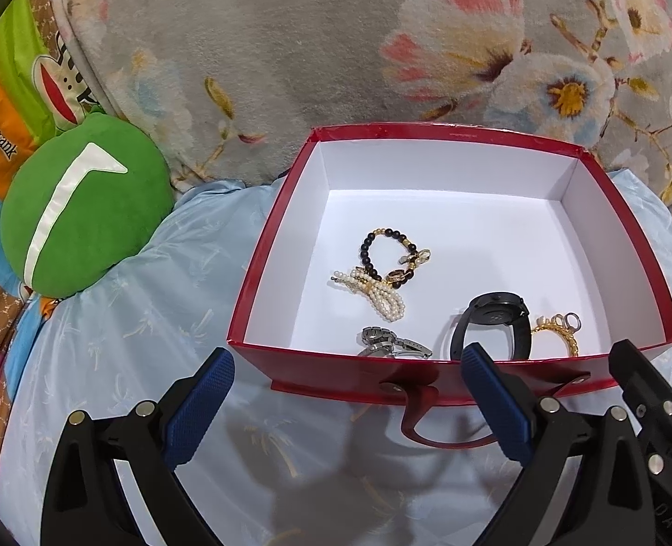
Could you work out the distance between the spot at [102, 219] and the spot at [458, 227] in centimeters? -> 50.5
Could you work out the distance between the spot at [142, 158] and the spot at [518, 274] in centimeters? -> 55.9
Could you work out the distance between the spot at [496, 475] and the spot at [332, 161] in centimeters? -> 34.5
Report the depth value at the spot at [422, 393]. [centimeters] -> 14.2
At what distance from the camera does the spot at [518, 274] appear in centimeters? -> 24.0
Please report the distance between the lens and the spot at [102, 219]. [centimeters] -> 33.1
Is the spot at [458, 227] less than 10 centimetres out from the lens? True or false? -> false
